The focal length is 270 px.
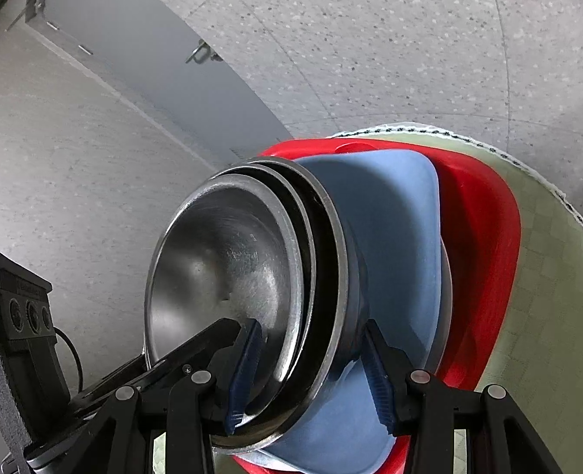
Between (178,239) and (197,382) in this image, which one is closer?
(197,382)

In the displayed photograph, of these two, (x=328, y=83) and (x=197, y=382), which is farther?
(x=328, y=83)

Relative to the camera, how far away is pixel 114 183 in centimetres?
133.6

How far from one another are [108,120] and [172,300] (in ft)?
5.31

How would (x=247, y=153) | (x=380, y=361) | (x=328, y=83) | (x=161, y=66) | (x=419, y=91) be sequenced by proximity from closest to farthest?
(x=380, y=361) < (x=419, y=91) < (x=328, y=83) < (x=161, y=66) < (x=247, y=153)

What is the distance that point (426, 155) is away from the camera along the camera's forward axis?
126mm

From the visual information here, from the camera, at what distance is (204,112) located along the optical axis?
1215 millimetres

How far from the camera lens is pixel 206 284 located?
17.1 centimetres

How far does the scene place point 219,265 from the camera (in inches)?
6.61

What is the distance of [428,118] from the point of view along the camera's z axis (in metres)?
0.66

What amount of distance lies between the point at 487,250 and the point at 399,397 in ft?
0.24

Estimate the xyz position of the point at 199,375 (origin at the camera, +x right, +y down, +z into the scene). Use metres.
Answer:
(-0.030, 0.044, 0.074)

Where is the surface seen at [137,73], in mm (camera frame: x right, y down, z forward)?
(-802, -857, 1025)

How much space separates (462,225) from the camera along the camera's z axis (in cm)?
11.1

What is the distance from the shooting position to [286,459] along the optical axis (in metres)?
0.09

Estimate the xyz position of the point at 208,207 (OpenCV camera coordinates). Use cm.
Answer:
(-4.9, -1.8, 15.4)

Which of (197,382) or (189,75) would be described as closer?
(197,382)

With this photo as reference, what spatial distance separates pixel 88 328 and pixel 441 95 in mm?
2105

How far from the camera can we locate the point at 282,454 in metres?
0.10

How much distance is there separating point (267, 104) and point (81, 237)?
50.81 inches

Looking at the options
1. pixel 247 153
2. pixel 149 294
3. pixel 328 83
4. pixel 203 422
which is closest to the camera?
pixel 203 422

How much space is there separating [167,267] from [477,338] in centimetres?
18.5

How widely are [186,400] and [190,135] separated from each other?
5.640 ft
